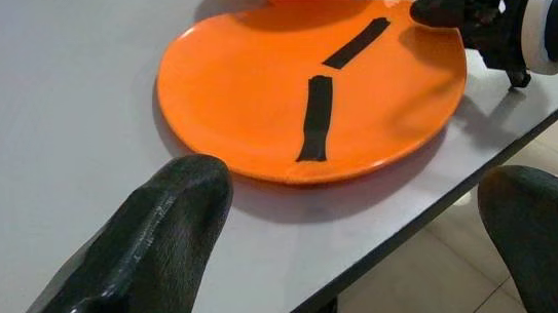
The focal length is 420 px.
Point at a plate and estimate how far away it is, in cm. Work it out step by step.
Location: (305, 89)
Opposite edges: (159, 103), (464, 82)
Apparent span = √((464 - 159)² + (103 - 82)²) = 306 px
Real span ≈ 21.5 cm
Distance = focal length · real span / apparent span = 420 · 21.5 / 306 = 29.5 cm
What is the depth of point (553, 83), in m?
0.314
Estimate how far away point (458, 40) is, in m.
0.327
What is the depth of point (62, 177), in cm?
25.5
